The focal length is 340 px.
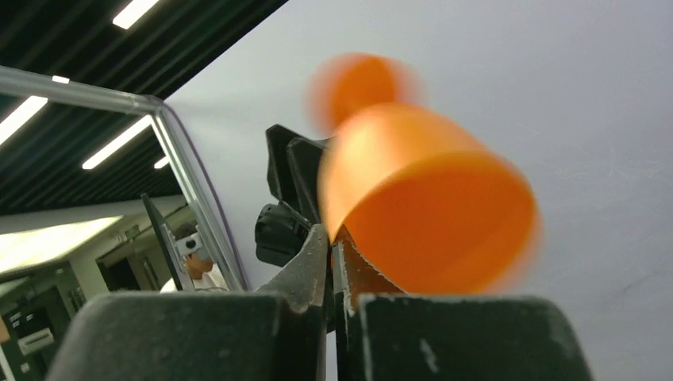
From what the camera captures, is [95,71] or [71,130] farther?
[71,130]

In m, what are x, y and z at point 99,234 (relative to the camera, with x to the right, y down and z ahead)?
(-3.753, 0.684, 5.429)

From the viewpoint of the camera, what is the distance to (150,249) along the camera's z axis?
522.2 cm

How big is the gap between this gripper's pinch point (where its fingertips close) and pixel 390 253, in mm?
36

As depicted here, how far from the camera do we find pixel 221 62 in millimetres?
783

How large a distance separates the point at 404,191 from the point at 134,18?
2.431 metres

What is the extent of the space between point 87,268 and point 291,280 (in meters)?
6.693

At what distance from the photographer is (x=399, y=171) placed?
4.69 inches

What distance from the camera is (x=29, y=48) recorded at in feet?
6.193

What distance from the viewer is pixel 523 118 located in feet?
1.966

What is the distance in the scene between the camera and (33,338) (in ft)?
15.881

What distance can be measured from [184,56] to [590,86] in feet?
8.683

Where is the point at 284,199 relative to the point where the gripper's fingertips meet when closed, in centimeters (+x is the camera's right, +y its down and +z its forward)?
(-4.5, -0.9, 16.8)

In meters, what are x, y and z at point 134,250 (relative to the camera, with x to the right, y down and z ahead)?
(-3.121, 0.916, 5.312)

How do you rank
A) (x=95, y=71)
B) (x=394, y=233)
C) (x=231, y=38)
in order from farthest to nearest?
(x=231, y=38), (x=95, y=71), (x=394, y=233)

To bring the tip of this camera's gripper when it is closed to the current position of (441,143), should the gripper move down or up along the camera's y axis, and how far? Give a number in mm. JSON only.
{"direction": "up", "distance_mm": 35}

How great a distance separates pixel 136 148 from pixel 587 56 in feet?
13.339

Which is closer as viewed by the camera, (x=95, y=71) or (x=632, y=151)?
(x=632, y=151)

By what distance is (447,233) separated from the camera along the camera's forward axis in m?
0.164

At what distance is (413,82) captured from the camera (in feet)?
2.142

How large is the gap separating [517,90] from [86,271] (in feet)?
21.533

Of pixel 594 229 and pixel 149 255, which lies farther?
pixel 149 255

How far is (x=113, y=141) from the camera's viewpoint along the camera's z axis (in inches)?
130.17

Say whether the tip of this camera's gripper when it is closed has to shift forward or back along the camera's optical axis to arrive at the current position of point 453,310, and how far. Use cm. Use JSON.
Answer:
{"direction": "back", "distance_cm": 11.6}

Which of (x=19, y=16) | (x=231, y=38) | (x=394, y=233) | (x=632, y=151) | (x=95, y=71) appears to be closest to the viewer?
(x=394, y=233)

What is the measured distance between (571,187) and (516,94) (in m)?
0.188

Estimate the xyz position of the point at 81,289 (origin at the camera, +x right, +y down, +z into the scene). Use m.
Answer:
(-4.057, 1.563, 5.440)
